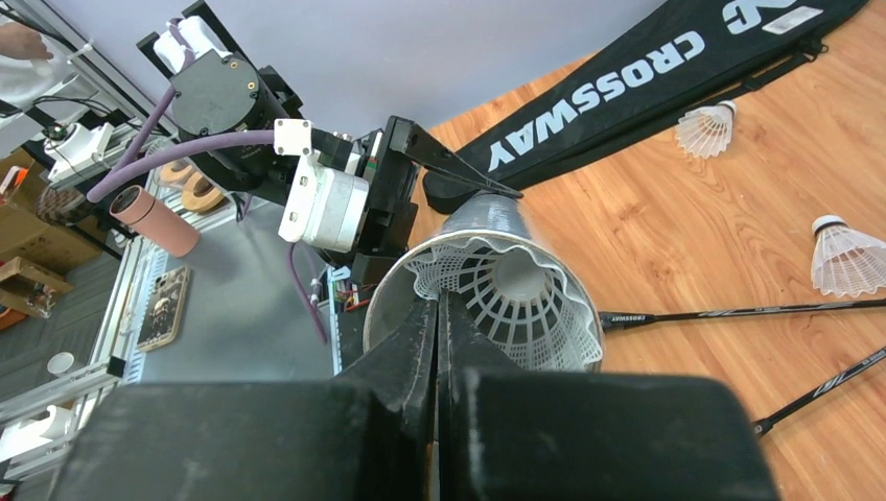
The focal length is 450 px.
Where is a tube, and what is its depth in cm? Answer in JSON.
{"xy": [248, 138], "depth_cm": 23.5}
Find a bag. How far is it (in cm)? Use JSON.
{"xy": [708, 49], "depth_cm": 63.8}
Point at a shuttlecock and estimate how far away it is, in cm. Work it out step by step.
Position in the image: (850, 253)
Edge pixels: (848, 227), (848, 294)
Size in the image = 294 − 227 = 67 px
Physical size ≈ 6.3 cm
Distance from the camera = focal length × physical size / size in the image = 450 × 6.3 / 67 = 42.3 cm
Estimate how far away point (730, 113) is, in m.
0.54
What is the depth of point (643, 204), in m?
0.55
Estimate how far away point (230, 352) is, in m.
0.65
